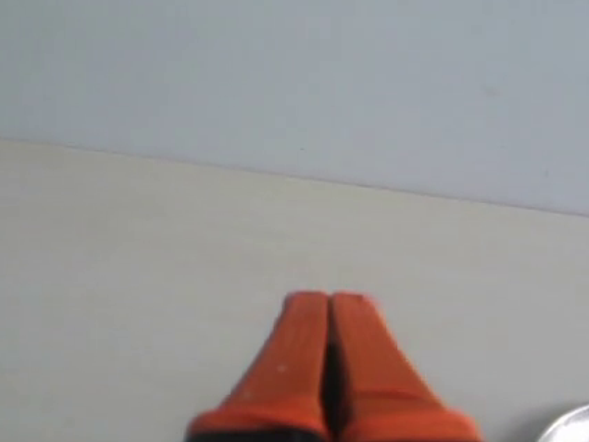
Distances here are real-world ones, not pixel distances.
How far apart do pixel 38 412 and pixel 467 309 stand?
0.329 metres

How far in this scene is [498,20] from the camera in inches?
22.76

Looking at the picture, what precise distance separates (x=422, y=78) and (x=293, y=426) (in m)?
0.575

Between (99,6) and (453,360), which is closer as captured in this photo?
(453,360)

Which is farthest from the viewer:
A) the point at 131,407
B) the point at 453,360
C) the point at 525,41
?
the point at 525,41

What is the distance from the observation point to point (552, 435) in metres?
0.465

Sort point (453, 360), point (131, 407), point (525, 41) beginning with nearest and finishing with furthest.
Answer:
point (131, 407) → point (453, 360) → point (525, 41)

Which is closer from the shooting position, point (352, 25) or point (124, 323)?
point (124, 323)

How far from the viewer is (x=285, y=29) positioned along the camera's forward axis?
0.601m

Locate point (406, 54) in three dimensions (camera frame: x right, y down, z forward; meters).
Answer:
(0.101, -0.150, 0.606)

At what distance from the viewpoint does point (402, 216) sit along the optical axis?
2.183 ft

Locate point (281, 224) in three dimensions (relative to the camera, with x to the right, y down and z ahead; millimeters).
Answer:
(-12, 3, 638)

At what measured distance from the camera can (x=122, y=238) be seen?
602 mm

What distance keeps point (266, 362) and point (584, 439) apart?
44.4cm

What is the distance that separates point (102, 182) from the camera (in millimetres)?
662

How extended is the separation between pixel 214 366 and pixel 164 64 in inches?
11.32

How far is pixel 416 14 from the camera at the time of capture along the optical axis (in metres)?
0.581

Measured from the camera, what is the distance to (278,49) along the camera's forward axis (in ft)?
2.012

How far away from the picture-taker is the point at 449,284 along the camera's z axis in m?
0.593

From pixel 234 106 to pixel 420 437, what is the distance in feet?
1.963

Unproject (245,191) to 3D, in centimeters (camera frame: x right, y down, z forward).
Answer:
(-4.8, -3.0, 67.4)

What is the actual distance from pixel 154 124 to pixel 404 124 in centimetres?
24.6

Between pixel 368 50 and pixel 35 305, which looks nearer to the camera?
pixel 35 305
